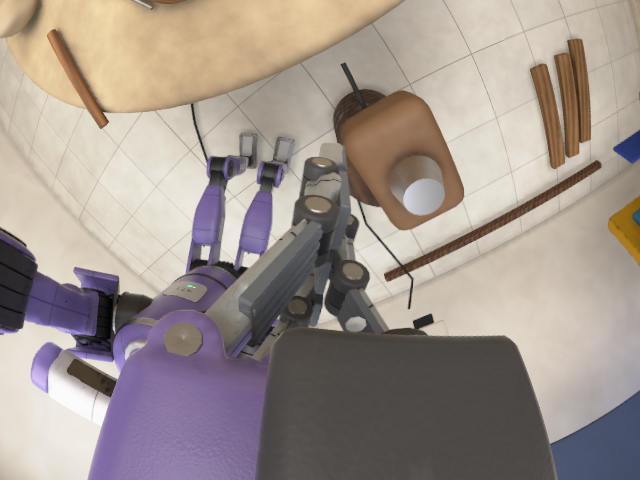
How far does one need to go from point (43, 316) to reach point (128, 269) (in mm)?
2346

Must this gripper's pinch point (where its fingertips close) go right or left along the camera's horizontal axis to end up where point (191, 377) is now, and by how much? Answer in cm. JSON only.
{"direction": "left", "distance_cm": 2.3}

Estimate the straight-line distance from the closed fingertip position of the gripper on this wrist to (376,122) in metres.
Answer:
0.528

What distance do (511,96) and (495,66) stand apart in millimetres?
207

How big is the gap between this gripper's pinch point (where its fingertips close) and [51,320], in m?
0.379

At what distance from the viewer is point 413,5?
35.72 inches

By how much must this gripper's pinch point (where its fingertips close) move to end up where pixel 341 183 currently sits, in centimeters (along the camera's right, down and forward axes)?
(0.6, -0.8, -4.9)

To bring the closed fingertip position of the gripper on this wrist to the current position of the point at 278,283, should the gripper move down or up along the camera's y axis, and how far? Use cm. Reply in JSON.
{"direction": "down", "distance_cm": 2.5}

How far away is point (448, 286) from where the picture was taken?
1.897 meters

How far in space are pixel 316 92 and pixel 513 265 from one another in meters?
1.740

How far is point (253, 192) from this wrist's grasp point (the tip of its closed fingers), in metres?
1.531

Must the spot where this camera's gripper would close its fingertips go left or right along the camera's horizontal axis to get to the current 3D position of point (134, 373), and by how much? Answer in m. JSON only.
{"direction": "left", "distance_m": 0.034}

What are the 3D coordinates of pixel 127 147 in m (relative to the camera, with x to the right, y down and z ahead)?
(-1.238, -0.595, 1.382)

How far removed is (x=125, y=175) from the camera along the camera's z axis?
1508mm

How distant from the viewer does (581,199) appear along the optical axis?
1474 mm

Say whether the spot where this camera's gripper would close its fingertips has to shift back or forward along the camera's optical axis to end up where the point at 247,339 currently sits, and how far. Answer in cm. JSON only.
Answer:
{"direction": "back", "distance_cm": 9.3}

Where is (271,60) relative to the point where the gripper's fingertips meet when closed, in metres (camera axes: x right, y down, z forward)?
(-0.113, -0.393, 0.368)

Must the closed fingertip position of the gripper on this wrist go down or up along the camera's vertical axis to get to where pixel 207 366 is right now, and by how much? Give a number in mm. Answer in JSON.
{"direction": "down", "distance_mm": 36}

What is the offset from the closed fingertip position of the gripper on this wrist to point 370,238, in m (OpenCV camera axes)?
(0.335, 0.004, 1.653)

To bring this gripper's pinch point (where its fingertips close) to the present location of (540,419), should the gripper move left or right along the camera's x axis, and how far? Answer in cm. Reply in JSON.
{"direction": "right", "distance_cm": 2.2}
